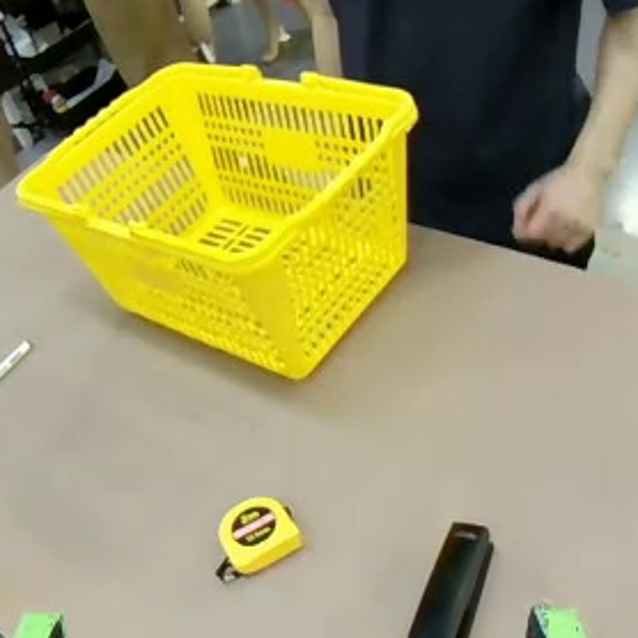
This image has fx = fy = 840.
Any idea how wide the tape measure is? I need it in cm. No need to be exact. Return JSON.
Answer: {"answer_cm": 6}
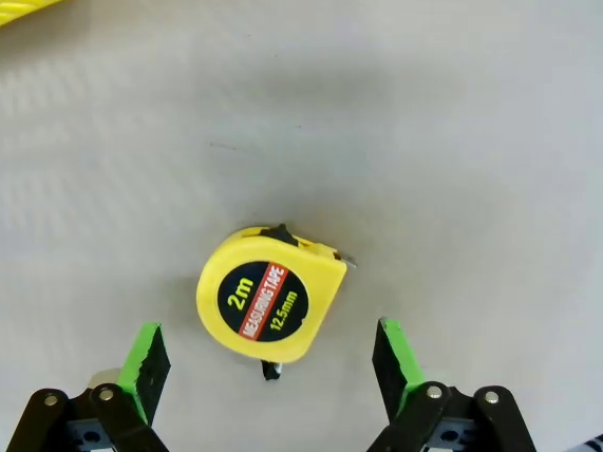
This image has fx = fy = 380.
Any idea how wide the small round yellow tape measure is? I need it in cm. No need to be exact. Return JSON.
Answer: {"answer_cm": 6}
